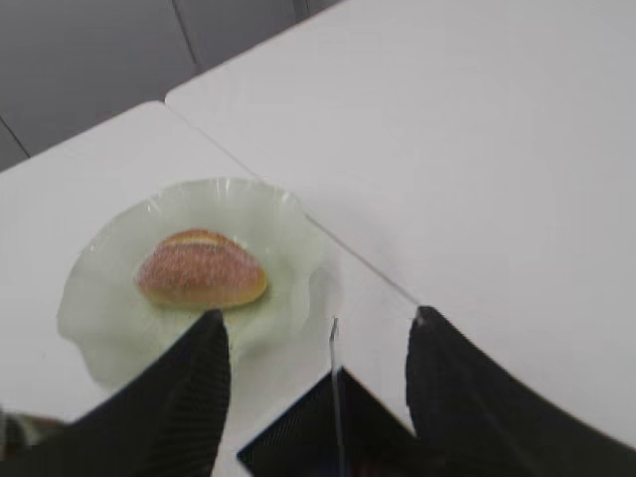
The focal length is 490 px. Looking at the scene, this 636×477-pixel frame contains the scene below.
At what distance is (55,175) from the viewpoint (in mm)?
625

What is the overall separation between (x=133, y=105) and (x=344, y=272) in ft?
2.920

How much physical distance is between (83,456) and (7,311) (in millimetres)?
495

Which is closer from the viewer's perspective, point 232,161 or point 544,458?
point 544,458

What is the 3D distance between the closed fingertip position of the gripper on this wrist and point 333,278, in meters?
0.317

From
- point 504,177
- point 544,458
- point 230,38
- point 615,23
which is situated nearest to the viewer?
point 544,458

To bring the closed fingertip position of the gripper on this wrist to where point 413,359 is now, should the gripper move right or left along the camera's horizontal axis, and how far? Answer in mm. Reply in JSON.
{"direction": "right", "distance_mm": 23}

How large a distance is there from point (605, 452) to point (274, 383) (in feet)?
1.099

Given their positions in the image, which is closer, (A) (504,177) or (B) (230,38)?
(A) (504,177)

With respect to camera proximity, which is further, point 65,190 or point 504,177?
point 65,190

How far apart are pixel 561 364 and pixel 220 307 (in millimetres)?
264

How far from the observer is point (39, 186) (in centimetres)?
61.4

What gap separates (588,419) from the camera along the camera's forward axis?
0.322 meters

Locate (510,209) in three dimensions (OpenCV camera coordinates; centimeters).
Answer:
(17.7, -1.0, 45.6)

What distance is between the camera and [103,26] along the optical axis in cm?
101.1

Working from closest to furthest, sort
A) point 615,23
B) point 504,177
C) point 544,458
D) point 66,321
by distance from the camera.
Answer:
1. point 544,458
2. point 66,321
3. point 504,177
4. point 615,23

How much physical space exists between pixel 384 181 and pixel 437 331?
1.367 ft

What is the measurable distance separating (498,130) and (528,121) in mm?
35

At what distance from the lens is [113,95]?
43.26 inches

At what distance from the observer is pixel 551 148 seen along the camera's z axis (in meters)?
0.503

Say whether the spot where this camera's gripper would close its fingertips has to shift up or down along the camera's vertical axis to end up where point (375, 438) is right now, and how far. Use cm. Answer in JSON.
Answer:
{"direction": "down", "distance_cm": 9.3}

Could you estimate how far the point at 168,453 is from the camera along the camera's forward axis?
0.076 m

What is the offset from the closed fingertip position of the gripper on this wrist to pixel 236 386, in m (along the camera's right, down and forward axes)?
(-0.065, 0.104, 0.260)

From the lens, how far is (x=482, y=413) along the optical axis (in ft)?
0.245

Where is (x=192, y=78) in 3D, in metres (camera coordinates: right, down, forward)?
(-0.308, -0.342, 1.178)

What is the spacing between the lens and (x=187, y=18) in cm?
110.4

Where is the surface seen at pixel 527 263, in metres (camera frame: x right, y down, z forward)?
(0.173, 0.037, 0.412)
